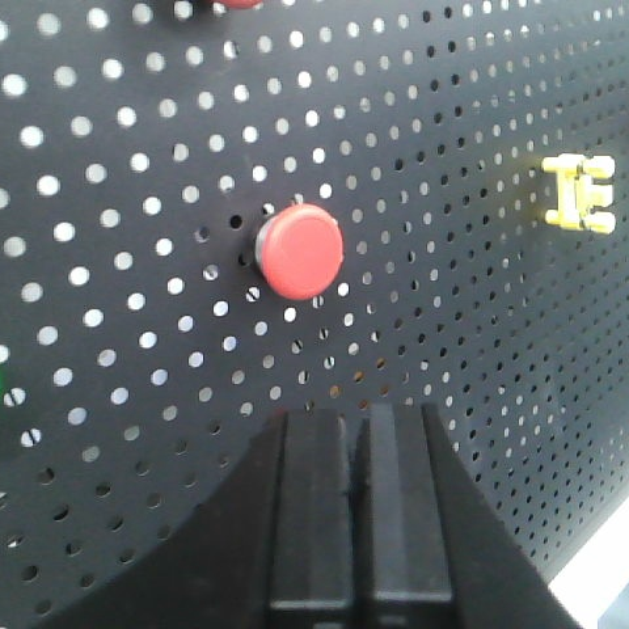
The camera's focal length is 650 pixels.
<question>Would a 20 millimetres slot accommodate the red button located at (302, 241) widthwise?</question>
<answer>nope</answer>
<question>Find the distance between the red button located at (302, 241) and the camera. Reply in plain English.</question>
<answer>Depth: 251 millimetres.</answer>
